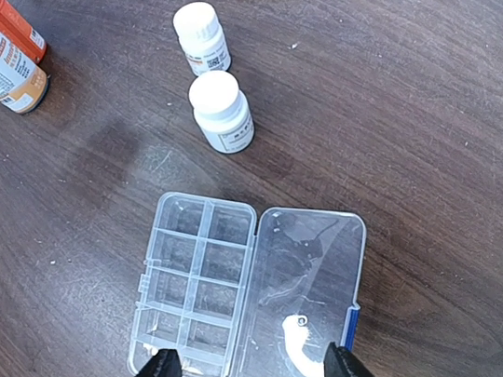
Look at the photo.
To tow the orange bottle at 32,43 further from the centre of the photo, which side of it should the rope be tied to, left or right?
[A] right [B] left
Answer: [B] left
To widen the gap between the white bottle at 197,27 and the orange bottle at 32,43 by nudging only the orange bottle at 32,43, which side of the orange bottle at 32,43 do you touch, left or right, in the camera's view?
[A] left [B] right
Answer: [B] right
